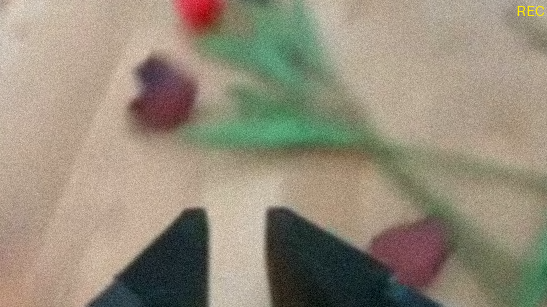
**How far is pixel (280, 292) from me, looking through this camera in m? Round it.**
0.10

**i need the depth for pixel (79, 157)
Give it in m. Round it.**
0.37

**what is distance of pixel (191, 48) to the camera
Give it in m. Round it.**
0.44

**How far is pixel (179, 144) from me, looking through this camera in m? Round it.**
0.37

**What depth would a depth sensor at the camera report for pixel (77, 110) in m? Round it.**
0.40

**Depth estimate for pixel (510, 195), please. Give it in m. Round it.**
0.34

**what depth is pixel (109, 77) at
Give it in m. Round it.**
0.42

